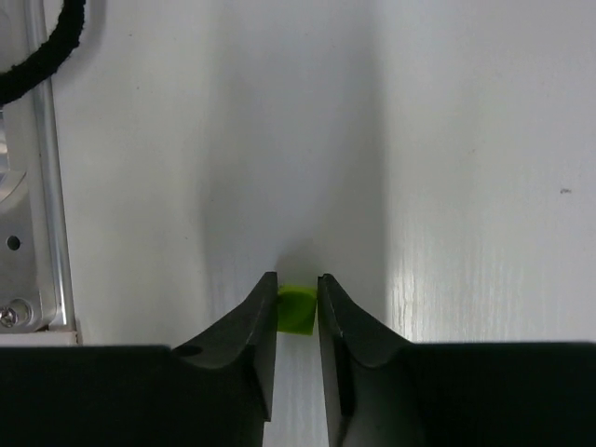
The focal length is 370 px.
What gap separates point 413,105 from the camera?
0.138 m

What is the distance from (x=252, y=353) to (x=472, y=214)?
0.105 meters

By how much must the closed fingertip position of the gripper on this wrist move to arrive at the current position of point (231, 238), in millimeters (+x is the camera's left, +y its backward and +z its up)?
(27, -1, 17)

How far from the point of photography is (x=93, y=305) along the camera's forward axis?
0.519ft

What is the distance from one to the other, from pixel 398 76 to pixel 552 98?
5.7 cm

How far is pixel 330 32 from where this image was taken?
0.138 metres

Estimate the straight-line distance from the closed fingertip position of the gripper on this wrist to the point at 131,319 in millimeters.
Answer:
75

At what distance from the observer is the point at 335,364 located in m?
0.079

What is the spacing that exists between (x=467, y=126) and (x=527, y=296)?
0.229ft

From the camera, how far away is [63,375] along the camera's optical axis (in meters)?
0.033

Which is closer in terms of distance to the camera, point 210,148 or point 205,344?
point 205,344

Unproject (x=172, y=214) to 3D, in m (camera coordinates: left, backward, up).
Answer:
(0.054, -0.151, 0.006)

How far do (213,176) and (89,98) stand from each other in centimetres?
6.1

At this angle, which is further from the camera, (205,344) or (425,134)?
(425,134)

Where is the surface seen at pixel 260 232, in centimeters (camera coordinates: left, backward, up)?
(1.8, -14.8, -0.2)

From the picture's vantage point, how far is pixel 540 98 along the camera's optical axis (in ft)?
0.438

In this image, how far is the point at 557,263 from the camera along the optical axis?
13.9cm

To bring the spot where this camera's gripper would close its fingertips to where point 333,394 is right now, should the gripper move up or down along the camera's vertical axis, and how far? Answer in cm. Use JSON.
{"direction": "down", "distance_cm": 1.8}

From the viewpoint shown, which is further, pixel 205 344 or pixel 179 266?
pixel 179 266

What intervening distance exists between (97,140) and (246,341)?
0.119m

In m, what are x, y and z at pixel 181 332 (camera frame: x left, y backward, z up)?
(0.053, -0.156, -0.045)

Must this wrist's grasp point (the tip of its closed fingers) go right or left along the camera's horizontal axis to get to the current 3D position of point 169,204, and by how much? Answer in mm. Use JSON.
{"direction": "left", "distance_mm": 53}

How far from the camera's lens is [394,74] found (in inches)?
5.41

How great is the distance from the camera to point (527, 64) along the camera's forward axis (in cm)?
13.3

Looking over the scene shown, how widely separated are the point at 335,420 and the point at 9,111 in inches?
6.46
